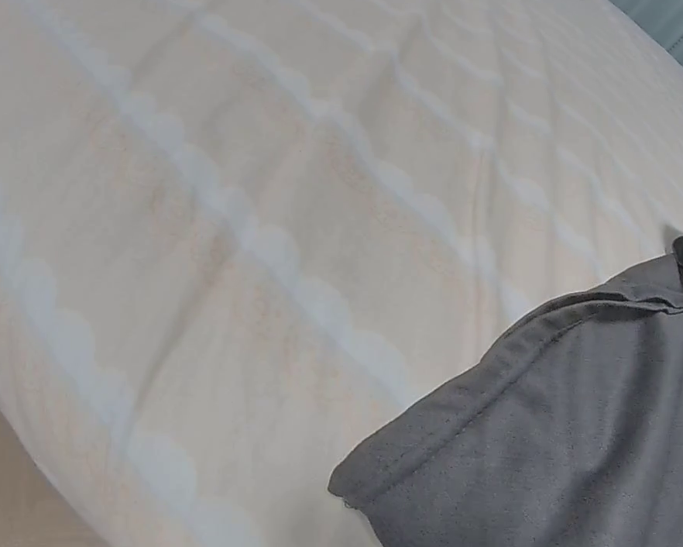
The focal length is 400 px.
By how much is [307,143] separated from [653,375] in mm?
206

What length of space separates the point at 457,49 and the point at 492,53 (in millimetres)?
41

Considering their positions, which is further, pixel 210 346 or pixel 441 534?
pixel 210 346

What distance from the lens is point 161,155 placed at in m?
0.178

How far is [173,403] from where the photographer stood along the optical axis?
4.91 inches

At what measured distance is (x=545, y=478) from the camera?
0.116 meters

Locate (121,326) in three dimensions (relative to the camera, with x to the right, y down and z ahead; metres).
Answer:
(-0.074, 0.014, 0.136)

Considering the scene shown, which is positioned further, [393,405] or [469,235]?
[469,235]

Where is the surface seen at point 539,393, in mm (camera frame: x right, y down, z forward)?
(75, 44, 137)

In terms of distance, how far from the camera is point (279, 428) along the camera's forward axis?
124mm

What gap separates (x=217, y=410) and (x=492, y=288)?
0.405ft

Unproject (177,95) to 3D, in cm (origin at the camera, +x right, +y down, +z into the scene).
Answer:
(-8.2, -8.7, 20.2)

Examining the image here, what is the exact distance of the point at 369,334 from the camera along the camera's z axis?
0.150 m

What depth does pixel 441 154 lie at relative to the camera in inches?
8.80

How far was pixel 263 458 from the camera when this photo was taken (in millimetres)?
118

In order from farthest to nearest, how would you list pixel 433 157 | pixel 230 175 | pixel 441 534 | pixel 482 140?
pixel 482 140 > pixel 433 157 > pixel 230 175 > pixel 441 534

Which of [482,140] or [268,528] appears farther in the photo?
[482,140]

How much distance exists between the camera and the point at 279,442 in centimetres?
12.2

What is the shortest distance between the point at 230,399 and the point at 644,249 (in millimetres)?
268

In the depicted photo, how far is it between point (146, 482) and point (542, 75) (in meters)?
0.405

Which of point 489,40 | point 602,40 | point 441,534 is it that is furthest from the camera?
point 602,40

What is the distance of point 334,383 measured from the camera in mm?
136

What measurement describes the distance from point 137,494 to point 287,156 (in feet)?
0.478
